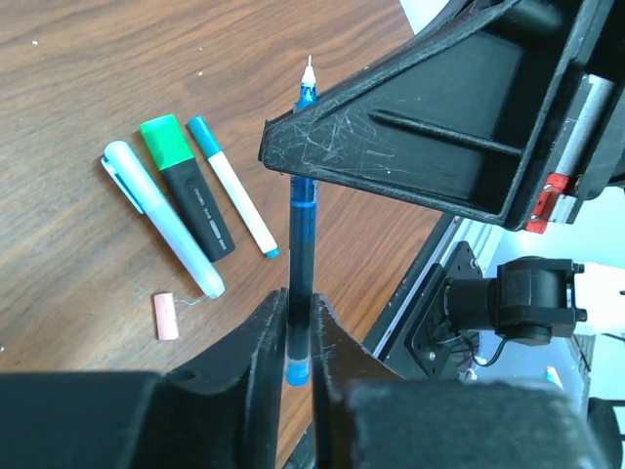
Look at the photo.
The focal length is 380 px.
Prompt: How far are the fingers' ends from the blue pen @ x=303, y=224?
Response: My estimate: 3.5 cm.

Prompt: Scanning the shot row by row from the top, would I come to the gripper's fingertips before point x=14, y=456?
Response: Yes.

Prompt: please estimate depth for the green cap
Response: The green cap sits about 25.3 cm away.

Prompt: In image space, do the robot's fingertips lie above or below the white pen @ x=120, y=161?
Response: In the picture, the robot's fingertips are below the white pen @ x=120, y=161.

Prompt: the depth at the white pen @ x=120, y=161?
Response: Roughly 23.0 cm from the viewpoint.

